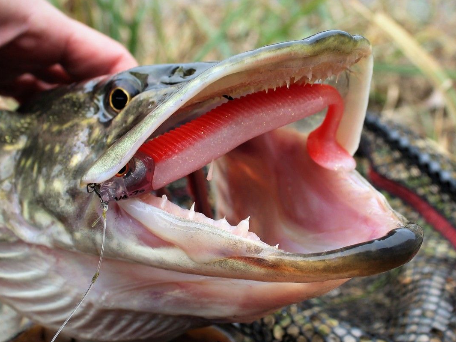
- Camera-wise, the spot at <19, 285> or the spot at <208, 144>, which is closer?
= spot at <208, 144>
- is the camera less than 700mm away from the spot at <321, 126>
= Yes.
- The spot at <321, 126> from the red soft plastic lure at <229, 135>, distance in millimeters? Number only.
= 51
- The spot at <208, 144> and the spot at <126, 293>: distance in millimeters? Number only.
= 81
